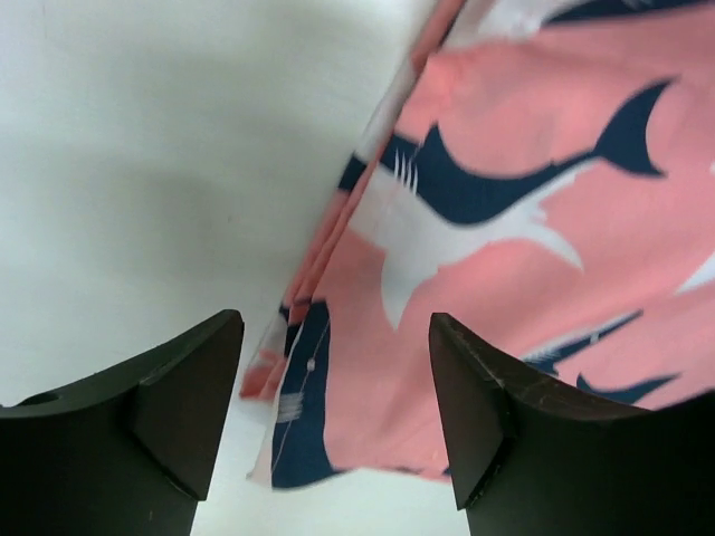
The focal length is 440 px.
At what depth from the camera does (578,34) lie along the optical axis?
13.5 cm

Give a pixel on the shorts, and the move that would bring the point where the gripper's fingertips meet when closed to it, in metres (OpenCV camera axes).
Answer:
[336,413], offset (-0.002, 0.050, 0.053)

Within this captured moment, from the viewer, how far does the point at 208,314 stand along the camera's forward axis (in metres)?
0.199

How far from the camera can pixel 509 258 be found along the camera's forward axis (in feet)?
0.578

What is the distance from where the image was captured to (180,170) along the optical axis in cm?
15.9

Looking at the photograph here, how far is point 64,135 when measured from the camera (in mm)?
148

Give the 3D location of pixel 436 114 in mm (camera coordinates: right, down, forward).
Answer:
(28, -53, 146)

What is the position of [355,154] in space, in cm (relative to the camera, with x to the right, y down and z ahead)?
(0.2, -4.3, 16.2)

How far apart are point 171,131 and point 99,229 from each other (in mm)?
52

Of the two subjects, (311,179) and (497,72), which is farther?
(311,179)

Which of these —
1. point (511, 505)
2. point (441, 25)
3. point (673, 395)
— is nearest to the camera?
point (511, 505)

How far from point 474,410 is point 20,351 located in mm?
210

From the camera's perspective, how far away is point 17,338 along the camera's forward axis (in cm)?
19.5

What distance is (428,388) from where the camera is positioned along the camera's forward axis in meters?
0.206

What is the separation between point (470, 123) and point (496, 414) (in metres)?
0.103

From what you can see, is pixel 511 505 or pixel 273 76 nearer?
pixel 511 505

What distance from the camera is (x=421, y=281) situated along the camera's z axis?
184 millimetres

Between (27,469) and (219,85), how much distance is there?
12.5 centimetres
